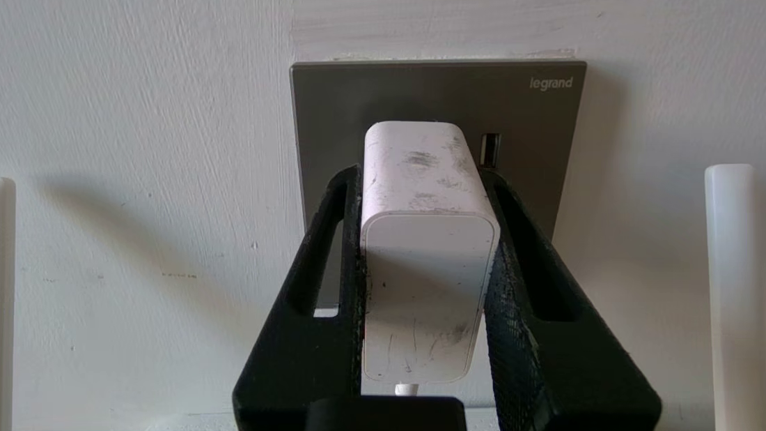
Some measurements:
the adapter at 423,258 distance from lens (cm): 9.9
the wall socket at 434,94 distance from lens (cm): 14.3
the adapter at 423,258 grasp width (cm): 2.9
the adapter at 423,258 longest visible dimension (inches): 2.8
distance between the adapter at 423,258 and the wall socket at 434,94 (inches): 2.5
